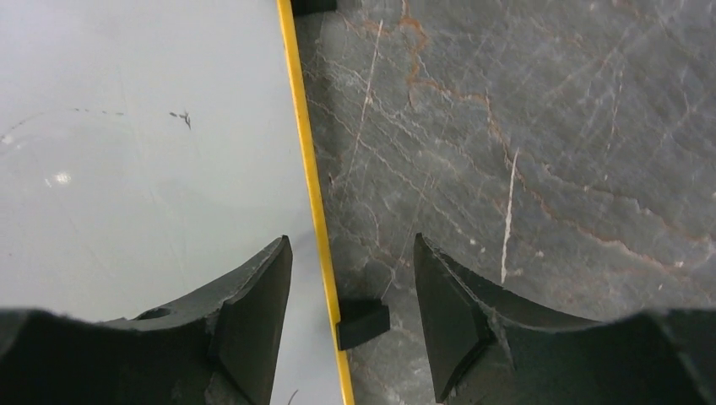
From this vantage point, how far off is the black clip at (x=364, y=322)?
0.180 m
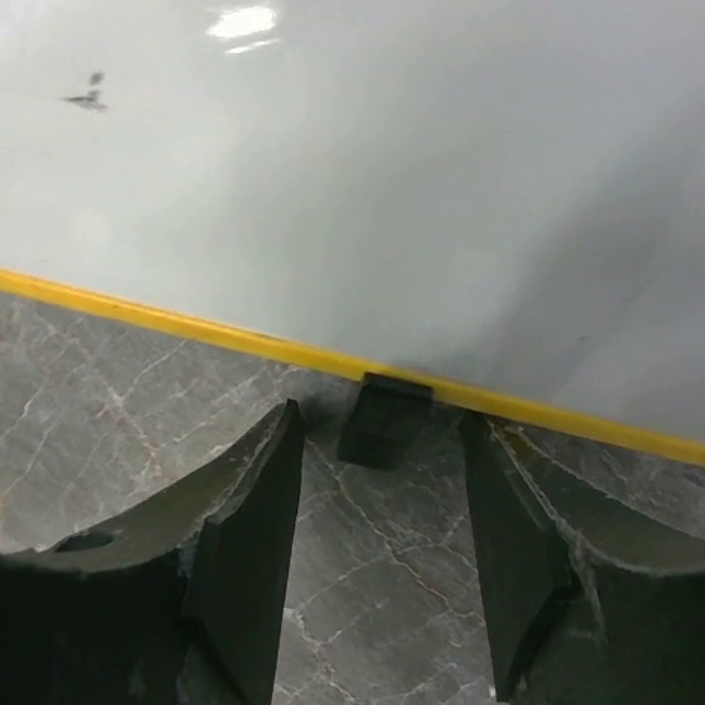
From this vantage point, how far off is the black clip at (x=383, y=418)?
0.147 m
